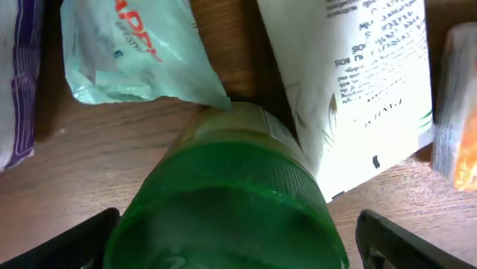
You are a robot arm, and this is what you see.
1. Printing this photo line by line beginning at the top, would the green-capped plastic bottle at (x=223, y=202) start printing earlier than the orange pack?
no
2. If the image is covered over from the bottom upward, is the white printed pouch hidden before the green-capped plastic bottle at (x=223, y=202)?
no
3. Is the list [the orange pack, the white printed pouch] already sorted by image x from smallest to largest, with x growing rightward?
no
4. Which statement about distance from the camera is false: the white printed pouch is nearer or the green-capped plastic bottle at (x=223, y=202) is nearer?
the white printed pouch is nearer
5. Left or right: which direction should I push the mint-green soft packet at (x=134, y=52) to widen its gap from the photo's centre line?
left
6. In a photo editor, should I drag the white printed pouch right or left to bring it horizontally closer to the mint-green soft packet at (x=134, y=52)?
left
